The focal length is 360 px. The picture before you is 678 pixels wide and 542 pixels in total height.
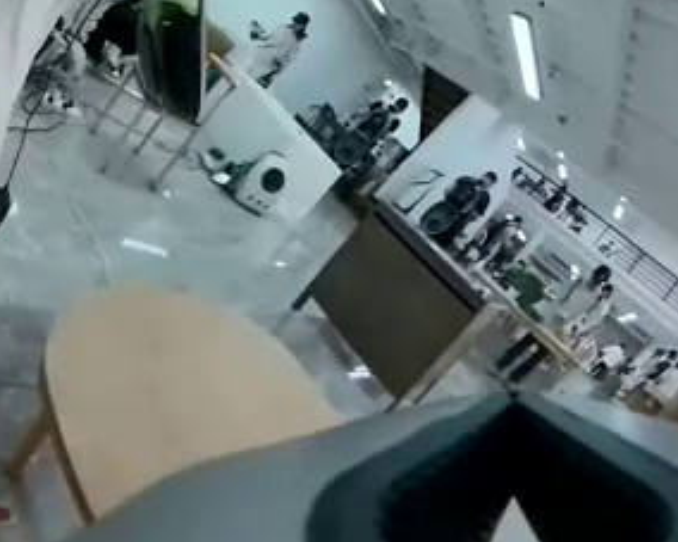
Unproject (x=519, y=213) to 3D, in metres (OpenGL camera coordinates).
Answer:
(1.989, 0.630, -3.665)

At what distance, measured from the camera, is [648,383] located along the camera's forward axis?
292.2 centimetres

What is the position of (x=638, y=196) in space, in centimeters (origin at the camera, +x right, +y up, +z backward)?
(301.3, 71.2, -274.0)

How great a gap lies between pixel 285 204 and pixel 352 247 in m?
1.232

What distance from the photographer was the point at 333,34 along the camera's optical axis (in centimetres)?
437.0

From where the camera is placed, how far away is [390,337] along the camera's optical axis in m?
1.677

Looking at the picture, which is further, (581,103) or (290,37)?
(290,37)

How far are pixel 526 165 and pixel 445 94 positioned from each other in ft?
5.050

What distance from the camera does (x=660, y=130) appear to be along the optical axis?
2026 millimetres

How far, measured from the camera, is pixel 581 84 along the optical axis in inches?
100.36

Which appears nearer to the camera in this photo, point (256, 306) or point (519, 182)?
point (256, 306)

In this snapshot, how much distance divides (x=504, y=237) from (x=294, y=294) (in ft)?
8.633

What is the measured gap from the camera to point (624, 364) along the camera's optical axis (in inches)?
124.07

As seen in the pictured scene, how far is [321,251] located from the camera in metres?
2.937

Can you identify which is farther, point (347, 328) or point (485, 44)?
point (485, 44)

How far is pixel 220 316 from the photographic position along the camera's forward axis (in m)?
0.778

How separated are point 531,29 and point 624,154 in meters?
1.834
